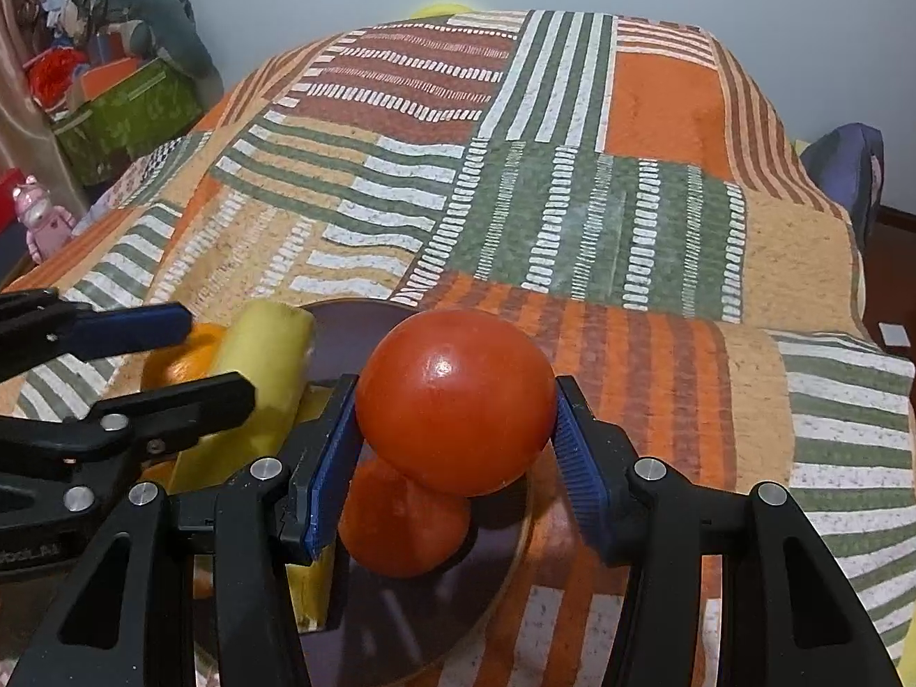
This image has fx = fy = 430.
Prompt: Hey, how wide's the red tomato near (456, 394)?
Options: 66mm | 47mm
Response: 47mm

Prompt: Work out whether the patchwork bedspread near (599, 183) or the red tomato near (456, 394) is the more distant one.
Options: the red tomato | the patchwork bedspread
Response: the patchwork bedspread

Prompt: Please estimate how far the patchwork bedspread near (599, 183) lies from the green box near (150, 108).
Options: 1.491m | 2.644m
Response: 1.491m

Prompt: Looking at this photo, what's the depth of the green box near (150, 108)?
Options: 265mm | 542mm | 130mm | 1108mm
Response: 1108mm

